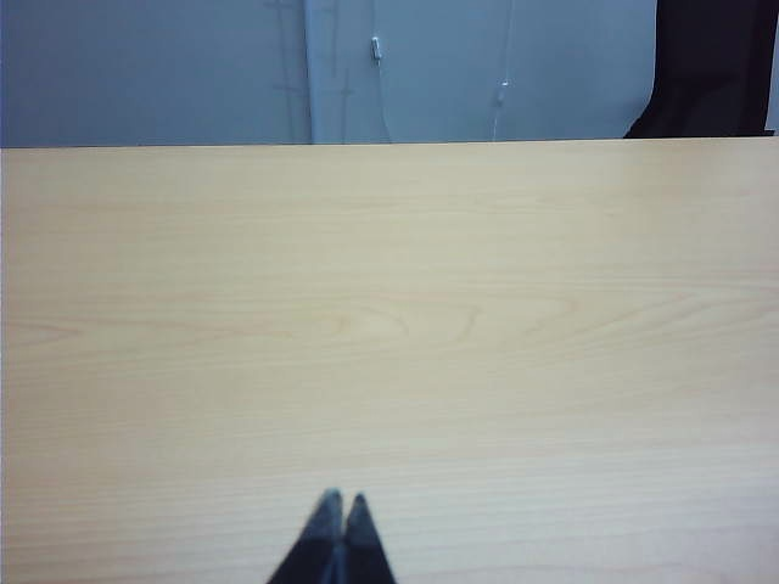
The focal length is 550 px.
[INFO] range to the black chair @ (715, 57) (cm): 138.1
